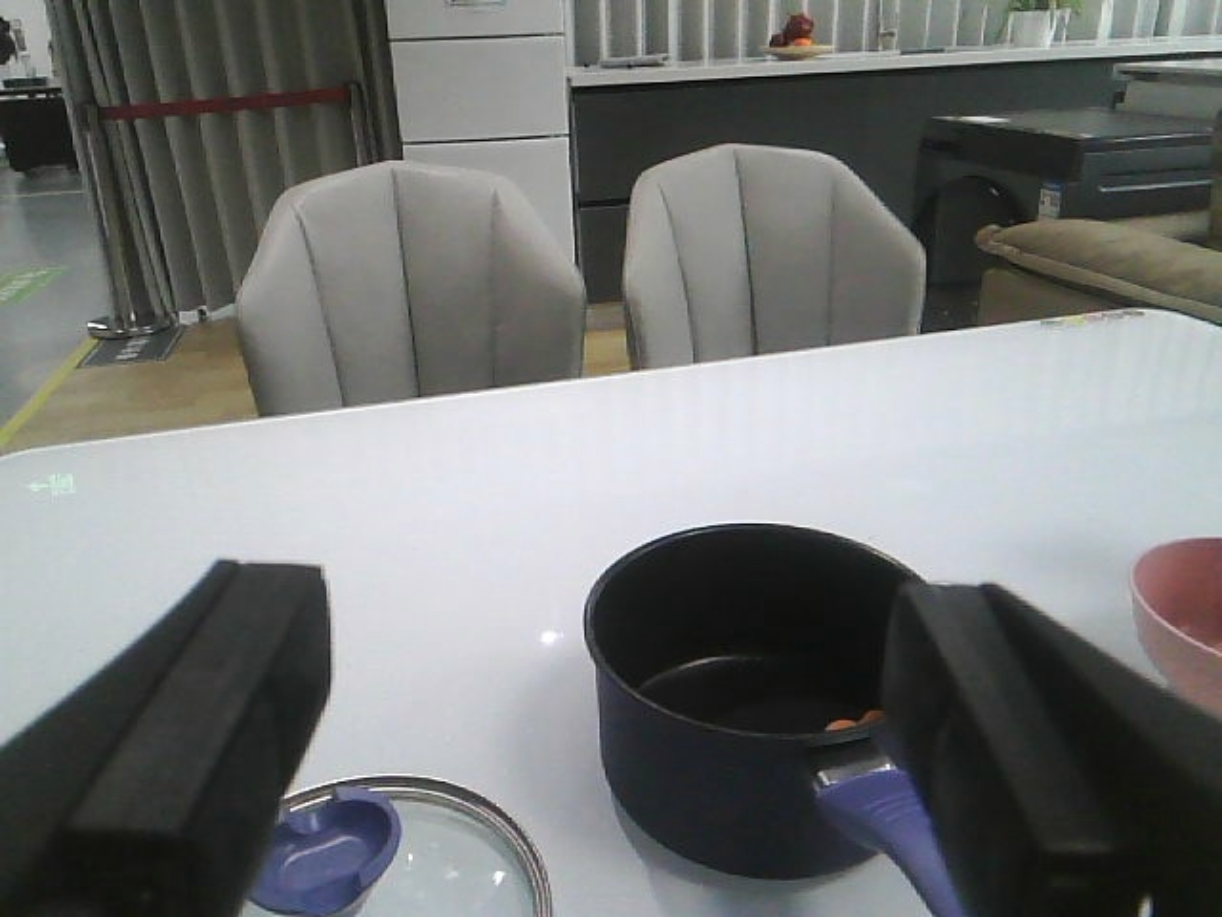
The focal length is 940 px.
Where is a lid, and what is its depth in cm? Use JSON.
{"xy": [464, 860], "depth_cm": 42.3}
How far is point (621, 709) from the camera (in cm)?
39.8
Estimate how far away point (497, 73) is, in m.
2.693
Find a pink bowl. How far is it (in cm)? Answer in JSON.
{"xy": [1177, 574], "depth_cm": 53.6}
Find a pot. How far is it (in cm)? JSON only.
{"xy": [736, 639], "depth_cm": 52.6}
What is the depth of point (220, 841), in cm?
8.0
